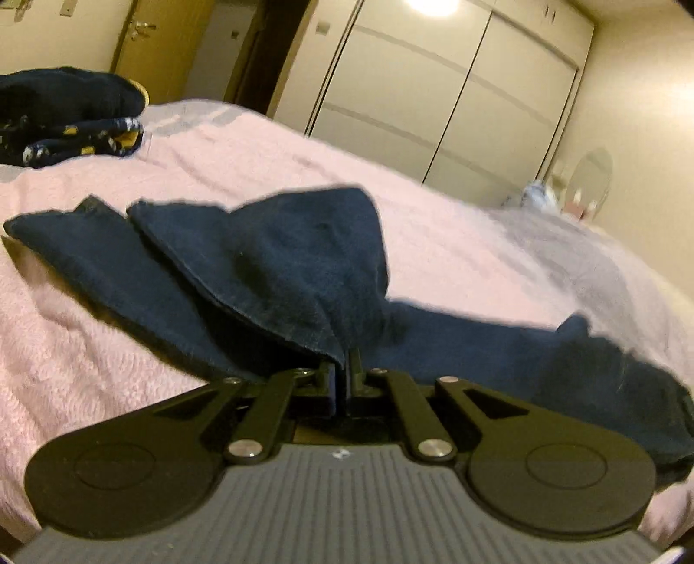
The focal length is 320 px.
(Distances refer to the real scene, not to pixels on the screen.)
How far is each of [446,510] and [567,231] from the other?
1.322 metres

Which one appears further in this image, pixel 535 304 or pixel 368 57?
pixel 368 57

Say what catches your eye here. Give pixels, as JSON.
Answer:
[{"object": "navy patterned garment", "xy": [74, 122]}, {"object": "pink blanket", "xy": [87, 369]}, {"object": "jeans", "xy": [269, 269]}]

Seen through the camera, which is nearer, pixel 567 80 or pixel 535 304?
pixel 535 304

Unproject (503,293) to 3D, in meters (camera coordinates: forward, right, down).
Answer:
(0.549, 0.298, 0.013)

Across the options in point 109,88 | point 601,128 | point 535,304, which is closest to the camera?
point 109,88

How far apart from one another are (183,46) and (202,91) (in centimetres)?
107.9

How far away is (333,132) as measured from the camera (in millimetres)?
1983

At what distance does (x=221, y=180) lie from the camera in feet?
1.619

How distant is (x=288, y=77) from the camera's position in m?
1.775

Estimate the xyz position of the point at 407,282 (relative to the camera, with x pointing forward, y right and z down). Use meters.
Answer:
(0.431, 0.088, -0.006)

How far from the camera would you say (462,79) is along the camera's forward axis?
70.36 inches

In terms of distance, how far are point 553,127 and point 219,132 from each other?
239.7 cm

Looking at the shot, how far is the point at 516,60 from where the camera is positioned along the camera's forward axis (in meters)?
1.674

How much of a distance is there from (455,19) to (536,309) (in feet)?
7.139

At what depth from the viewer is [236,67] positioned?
2411mm

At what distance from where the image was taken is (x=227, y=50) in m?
2.312

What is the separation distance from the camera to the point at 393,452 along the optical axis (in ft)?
0.201
